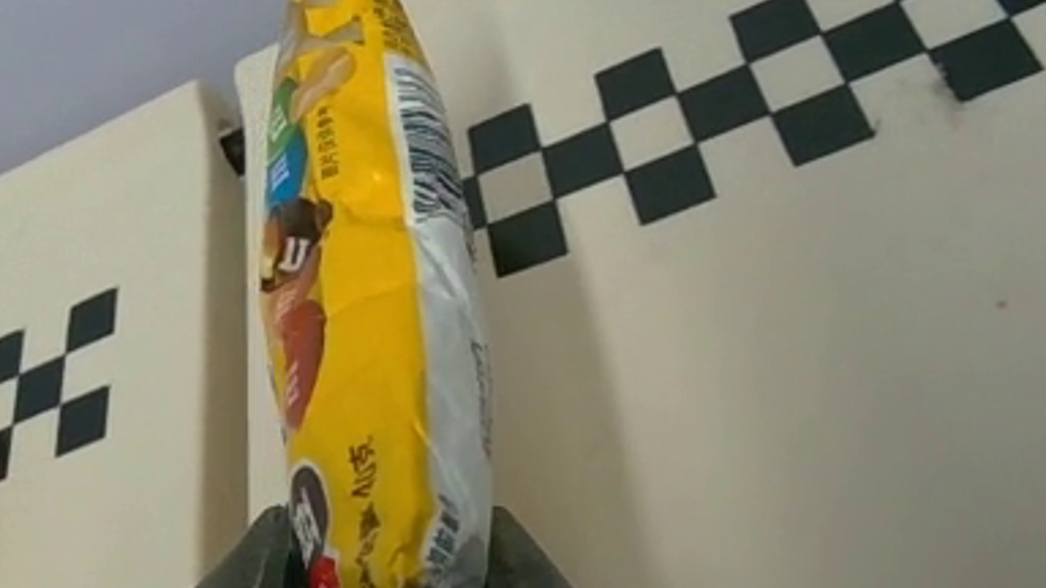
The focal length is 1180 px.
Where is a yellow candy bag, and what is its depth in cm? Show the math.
Position in the image: (363, 259)
Edge pixels: (285, 422), (488, 396)
Size in the image = sqrt((488 - 285)^2 + (422 - 396)^2) = 205 px
Real size ≈ 2.2 cm
Distance from the camera = focal length * real size / size in the image = 1180 * 2.2 / 205 = 12.7 cm
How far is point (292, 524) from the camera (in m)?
0.133
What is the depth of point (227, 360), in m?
0.213
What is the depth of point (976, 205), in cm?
15.9
